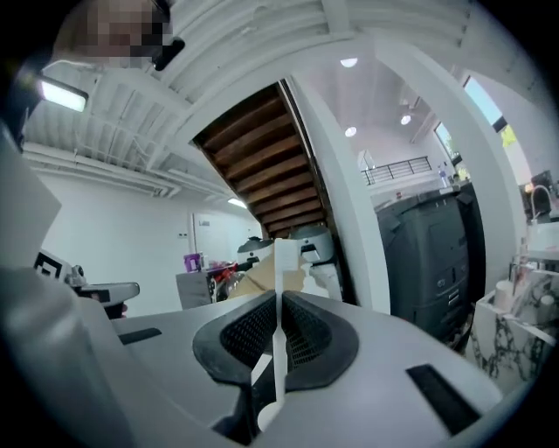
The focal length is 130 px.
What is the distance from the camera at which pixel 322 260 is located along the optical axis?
4.290ft

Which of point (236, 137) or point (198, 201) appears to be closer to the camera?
point (236, 137)

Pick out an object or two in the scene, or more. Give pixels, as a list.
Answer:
- white toothbrush [279,351]

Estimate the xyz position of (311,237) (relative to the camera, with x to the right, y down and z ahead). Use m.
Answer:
(0.335, 0.138, 1.405)

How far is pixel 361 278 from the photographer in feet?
2.416

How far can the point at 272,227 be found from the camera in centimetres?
271.5

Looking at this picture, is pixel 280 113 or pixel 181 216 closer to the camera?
pixel 280 113

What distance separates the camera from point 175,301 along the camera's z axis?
5.858 ft

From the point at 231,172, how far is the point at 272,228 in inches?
54.05

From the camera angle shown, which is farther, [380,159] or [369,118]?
[380,159]

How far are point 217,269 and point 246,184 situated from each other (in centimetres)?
141.7

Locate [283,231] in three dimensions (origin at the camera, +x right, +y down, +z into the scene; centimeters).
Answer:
(6.0, 13.6, 272.1)

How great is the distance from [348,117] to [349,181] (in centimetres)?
516.8

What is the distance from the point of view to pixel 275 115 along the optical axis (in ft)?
4.108

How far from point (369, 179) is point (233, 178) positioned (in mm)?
5934

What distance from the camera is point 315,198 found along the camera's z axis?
2112 mm

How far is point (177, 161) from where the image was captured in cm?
166.5

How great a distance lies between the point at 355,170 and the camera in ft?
1.936
